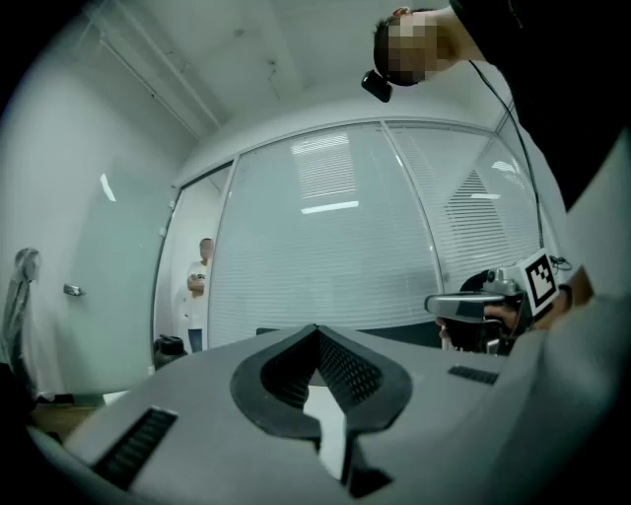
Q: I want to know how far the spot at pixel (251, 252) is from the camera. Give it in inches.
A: 30.4 inches
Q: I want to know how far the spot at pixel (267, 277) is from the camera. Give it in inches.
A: 28.3 inches
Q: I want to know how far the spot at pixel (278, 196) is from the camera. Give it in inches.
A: 33.7 inches
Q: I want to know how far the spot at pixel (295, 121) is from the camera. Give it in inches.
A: 41.4 inches
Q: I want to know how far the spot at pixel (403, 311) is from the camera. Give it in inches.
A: 22.6 inches
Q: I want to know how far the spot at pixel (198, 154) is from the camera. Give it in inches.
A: 46.1 inches
